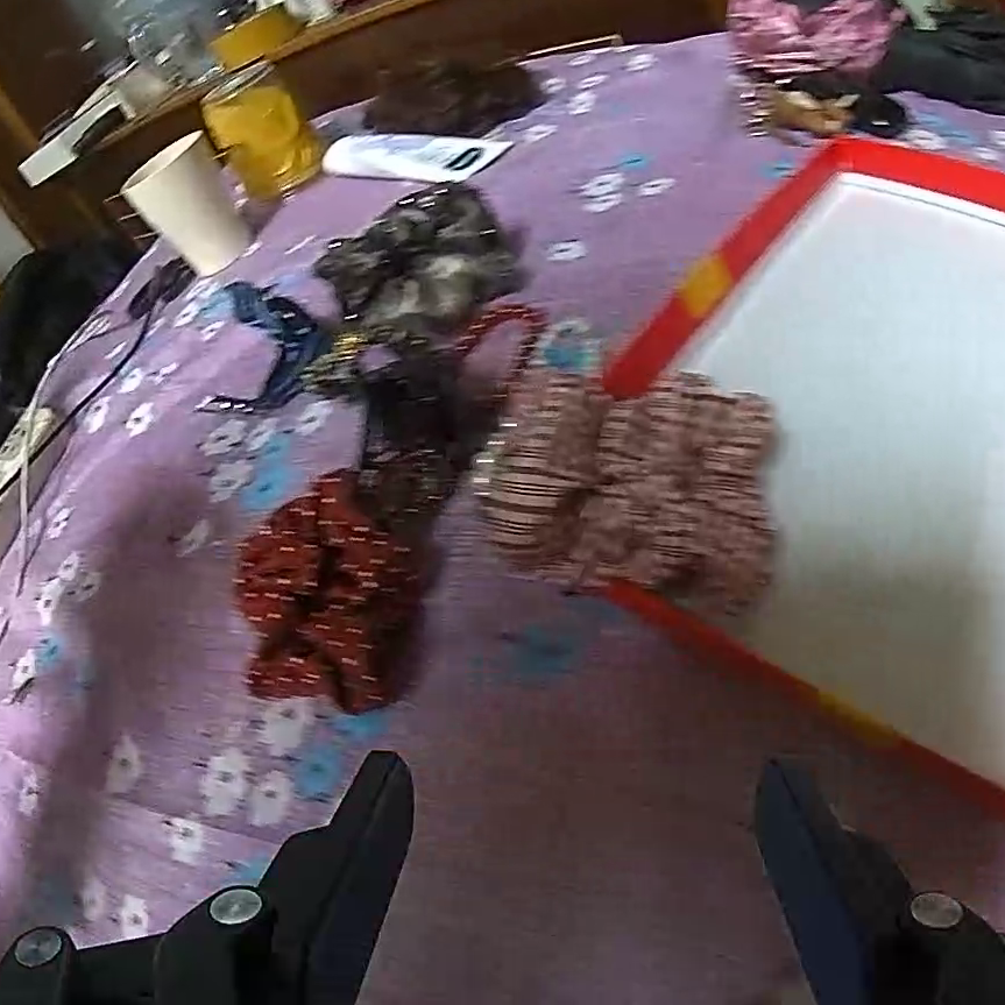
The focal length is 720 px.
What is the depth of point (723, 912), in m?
0.177
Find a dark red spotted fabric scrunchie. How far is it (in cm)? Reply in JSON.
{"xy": [328, 584], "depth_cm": 24.2}
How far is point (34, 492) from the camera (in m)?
0.389
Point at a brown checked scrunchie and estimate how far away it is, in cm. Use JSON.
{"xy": [643, 502], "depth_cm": 19.4}
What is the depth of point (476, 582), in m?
0.254
